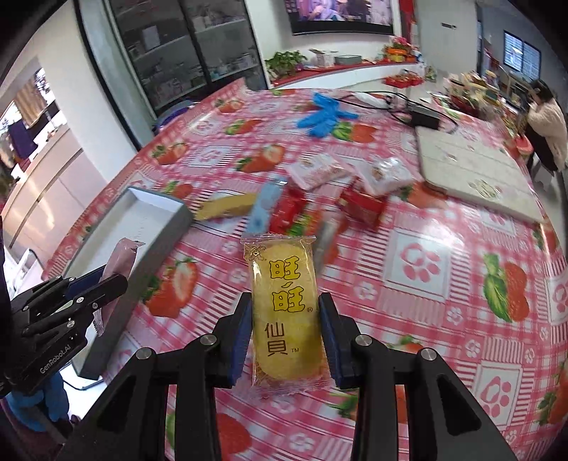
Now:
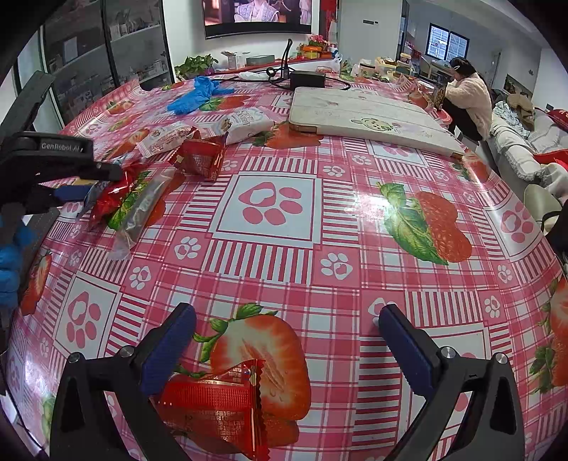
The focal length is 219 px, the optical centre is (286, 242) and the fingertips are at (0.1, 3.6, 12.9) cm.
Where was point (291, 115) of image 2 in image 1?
[425, 171]
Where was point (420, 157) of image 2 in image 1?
[512, 225]
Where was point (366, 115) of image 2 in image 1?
[477, 175]
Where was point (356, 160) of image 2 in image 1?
[471, 228]
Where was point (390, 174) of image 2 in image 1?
[491, 244]
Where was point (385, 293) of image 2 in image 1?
[475, 336]
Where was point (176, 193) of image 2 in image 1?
[345, 237]
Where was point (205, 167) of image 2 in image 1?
[372, 221]
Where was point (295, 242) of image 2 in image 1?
[434, 297]
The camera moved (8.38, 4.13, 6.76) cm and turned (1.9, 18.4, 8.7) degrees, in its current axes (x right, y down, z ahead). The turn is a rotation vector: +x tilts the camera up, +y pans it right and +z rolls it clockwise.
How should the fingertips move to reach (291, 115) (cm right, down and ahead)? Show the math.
Same point in image 1: (425, 171)
Lens distortion: significant, but it mostly cancels in the depth
Without the rotation = (425, 171) rotated by (-1.9, -18.4, -8.7) degrees = (330, 175)
Disparity in y = 175 - 115 = 60 px
Pixels from centre = 175 - 242 = -67 px
Depth = (focal length * move down - pixels from centre * move ahead) / disparity = (219 * 4.13 - (-67) * 6.76) / 60 = (904.47 - (-452.92)) / 60 = 1357.39 / 60 = 22.6 cm
Right of the camera: about 0.7 cm
Down from the camera: about -14.8 cm
From the fingertips = (right, down, depth) - fingertips = (0.7, -14.8, 22.6) - (0.1, 3.6, 12.9) = (0.6, -18.4, 9.7) cm
Between the fingers? no
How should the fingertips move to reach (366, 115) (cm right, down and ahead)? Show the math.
Same point in image 1: (477, 175)
Lens distortion: too large to triangulate
Depth by eye: about 24.8 cm
Right of the camera: about 10.9 cm
Down from the camera: about -17.3 cm
From the fingertips = (right, down, depth) - fingertips = (10.9, -17.3, 24.8) - (0.1, 3.6, 12.9) = (10.8, -20.9, 11.9) cm
Between the fingers? no
